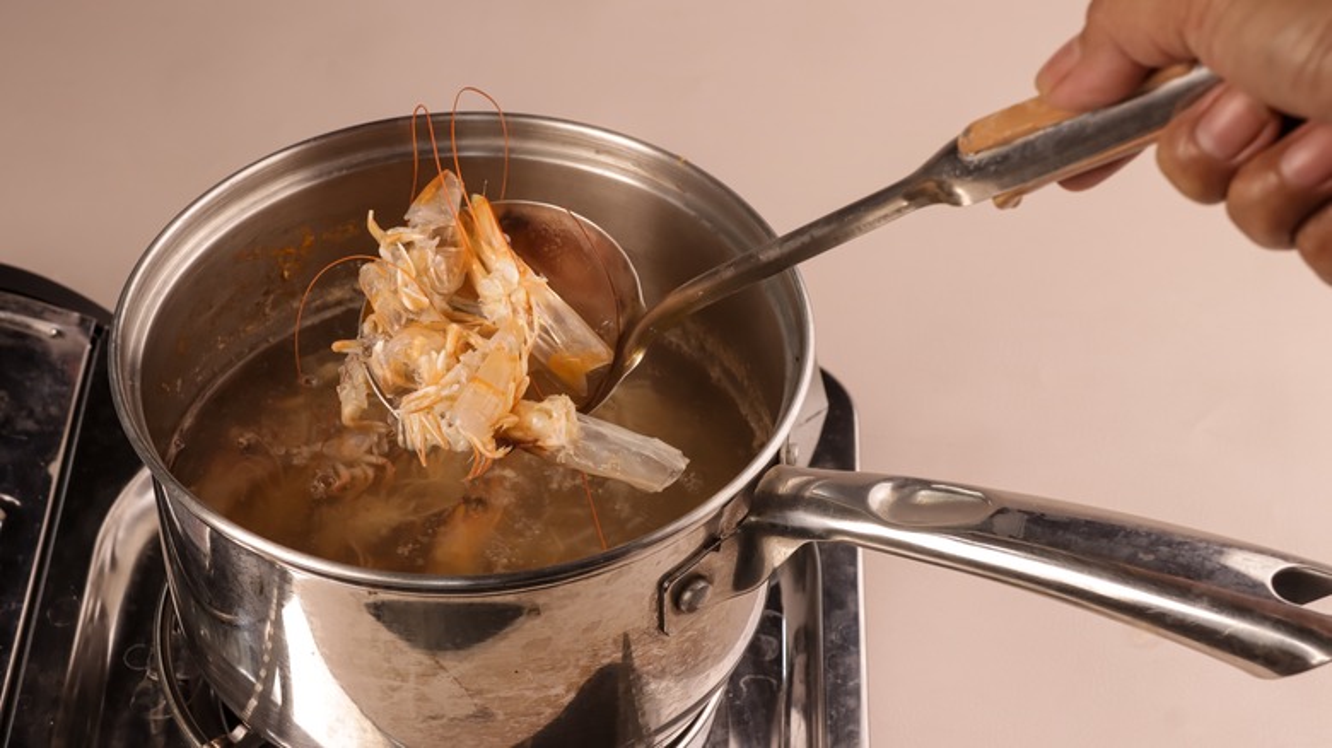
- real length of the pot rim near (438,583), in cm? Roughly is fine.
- The physical length of the pot rim near (438,583) comes to roughly 18 cm.
